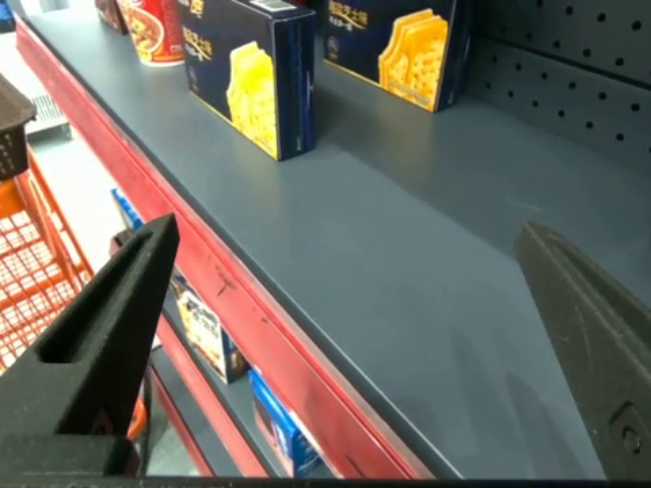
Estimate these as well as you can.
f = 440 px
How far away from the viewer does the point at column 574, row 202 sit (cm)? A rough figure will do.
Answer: Roughly 33 cm.
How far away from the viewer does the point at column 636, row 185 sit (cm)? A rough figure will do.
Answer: Somewhere near 35 cm.
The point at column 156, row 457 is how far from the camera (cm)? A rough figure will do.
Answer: 98 cm from the camera.
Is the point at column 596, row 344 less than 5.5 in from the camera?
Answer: yep
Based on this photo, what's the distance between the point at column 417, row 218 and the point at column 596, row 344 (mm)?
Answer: Around 228 mm, point to point.
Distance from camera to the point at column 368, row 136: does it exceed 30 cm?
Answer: yep
